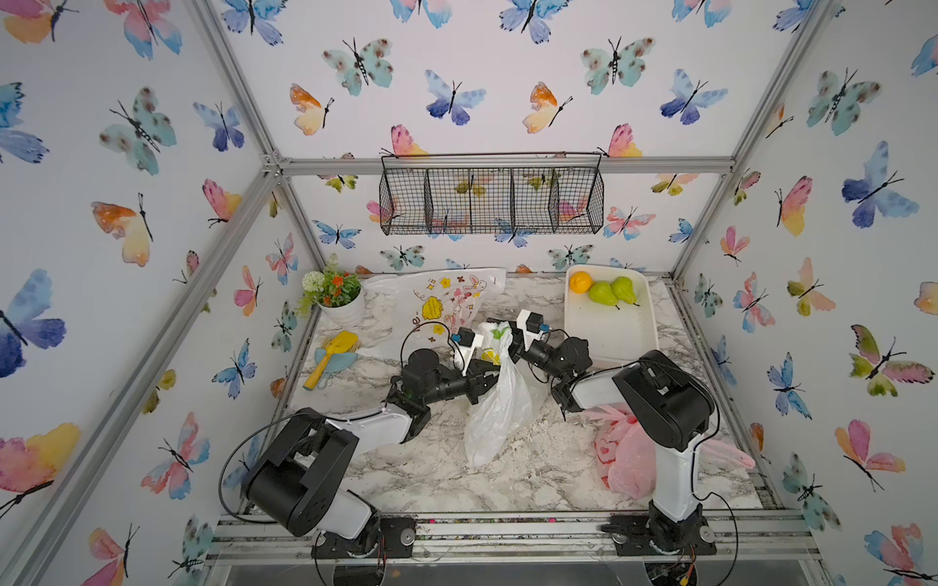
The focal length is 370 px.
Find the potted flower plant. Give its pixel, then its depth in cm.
(339, 296), 101.1 cm
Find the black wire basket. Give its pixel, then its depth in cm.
(429, 194), 99.3 cm
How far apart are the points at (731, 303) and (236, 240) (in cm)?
122.1
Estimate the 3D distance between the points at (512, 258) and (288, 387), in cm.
77.5
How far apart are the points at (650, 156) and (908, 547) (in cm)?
89.0
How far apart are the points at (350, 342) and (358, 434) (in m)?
0.596
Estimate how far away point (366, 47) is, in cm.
77.5
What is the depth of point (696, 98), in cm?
85.1
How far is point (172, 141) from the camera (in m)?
0.685
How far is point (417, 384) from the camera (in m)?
0.657
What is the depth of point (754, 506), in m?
0.798
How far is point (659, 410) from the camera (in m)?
0.527
